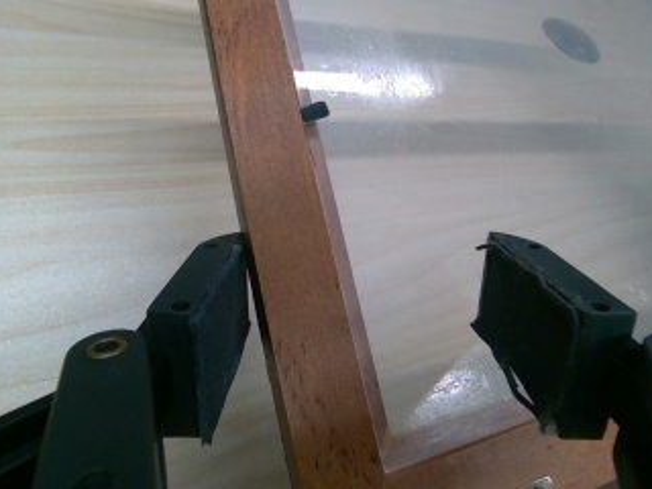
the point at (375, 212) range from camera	18.6 cm
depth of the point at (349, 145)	20.0 cm
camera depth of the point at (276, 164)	9.0 cm
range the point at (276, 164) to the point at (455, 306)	11.2 cm
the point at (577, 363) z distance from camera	6.5 cm
